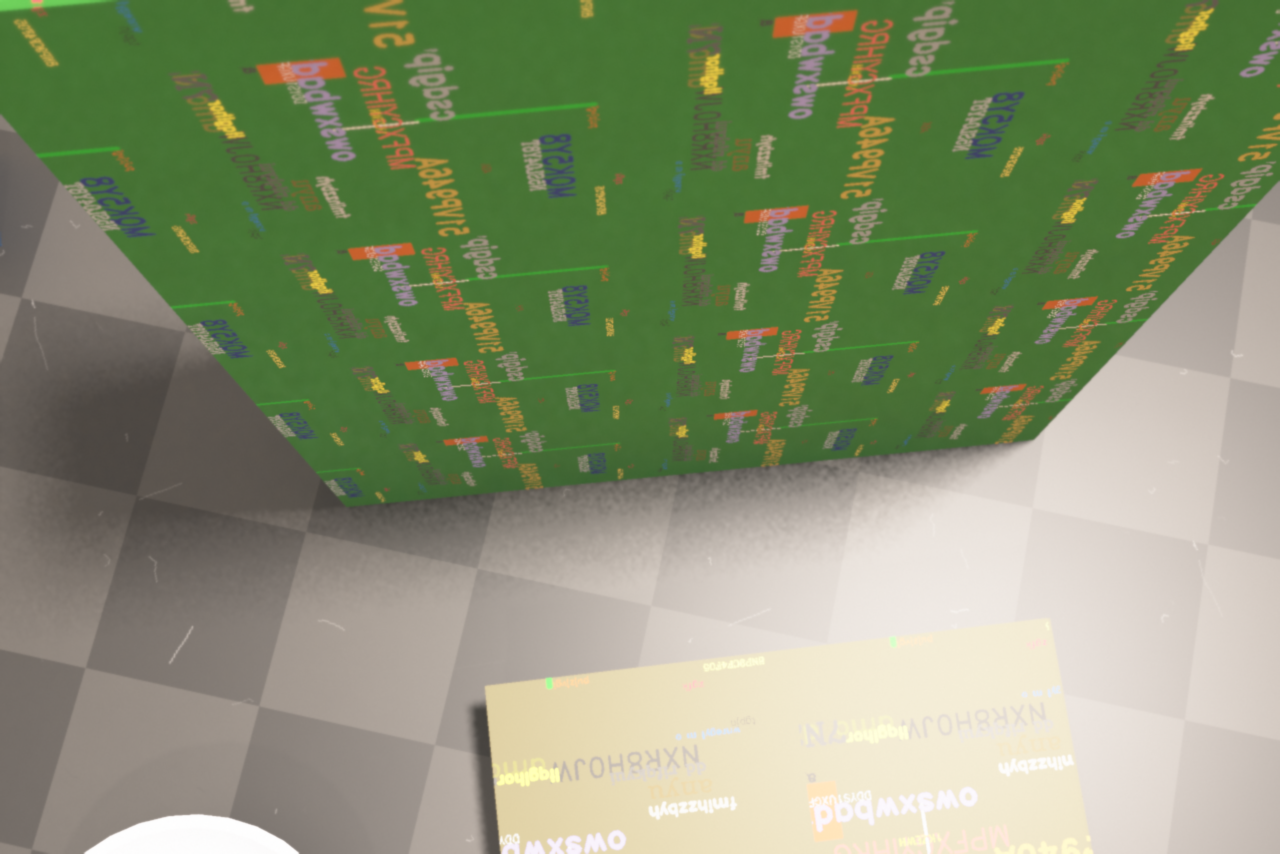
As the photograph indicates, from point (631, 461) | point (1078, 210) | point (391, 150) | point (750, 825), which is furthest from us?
point (631, 461)

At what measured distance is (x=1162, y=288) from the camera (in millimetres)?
338

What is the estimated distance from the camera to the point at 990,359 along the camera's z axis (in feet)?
1.241

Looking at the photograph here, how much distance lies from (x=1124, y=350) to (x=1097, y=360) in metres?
0.090

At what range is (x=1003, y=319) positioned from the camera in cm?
34.9

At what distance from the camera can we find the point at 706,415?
402 millimetres

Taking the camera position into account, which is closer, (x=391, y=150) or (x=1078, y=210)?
(x=391, y=150)

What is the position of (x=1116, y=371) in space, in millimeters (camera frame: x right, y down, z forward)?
(135, -16, 471)

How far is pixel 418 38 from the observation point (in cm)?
20.6

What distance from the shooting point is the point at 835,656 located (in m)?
0.424

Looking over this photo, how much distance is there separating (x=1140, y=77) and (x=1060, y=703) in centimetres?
22.2

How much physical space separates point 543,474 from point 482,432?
5.2cm

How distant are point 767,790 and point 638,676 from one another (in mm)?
43

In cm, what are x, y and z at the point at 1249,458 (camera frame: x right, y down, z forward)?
(17.1, 0.9, 46.5)

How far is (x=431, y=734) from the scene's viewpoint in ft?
1.466

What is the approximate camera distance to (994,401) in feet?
1.369

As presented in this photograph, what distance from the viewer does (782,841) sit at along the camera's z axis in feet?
1.356

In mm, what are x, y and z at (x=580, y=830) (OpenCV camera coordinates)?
(-15, 101, 414)

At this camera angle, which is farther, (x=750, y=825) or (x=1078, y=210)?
(x=750, y=825)

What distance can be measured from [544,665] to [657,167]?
0.226 m

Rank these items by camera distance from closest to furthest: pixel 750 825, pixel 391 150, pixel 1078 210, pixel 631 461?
pixel 391 150 → pixel 1078 210 → pixel 750 825 → pixel 631 461

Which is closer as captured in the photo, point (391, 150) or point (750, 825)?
point (391, 150)

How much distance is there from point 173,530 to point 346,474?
0.068 metres
